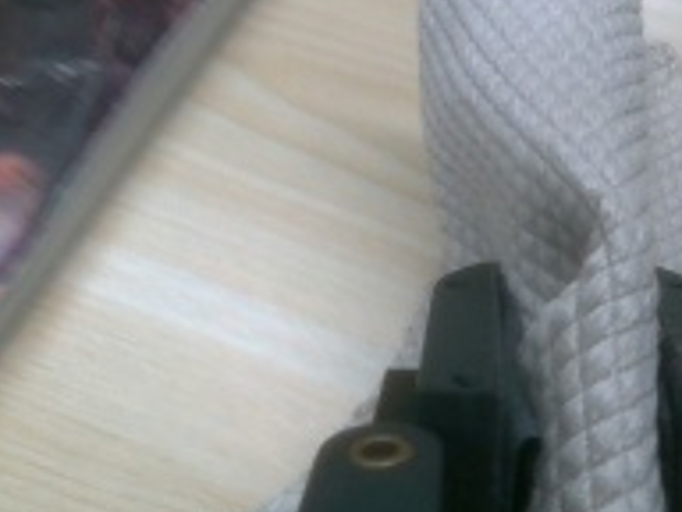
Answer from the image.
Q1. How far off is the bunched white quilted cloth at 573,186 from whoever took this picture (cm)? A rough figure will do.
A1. 8 centimeters

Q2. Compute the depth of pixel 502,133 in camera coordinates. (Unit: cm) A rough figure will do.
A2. 9 centimeters

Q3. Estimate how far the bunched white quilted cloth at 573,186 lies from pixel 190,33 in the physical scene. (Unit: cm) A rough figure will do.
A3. 12 centimeters

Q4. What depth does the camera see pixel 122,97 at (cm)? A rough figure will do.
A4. 17 centimeters

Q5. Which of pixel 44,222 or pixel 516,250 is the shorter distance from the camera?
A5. pixel 516,250

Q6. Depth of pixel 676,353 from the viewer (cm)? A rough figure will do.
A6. 7 centimeters

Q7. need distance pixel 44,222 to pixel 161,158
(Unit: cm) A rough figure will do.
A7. 3 centimeters

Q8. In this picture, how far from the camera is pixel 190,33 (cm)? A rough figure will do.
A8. 18 centimeters

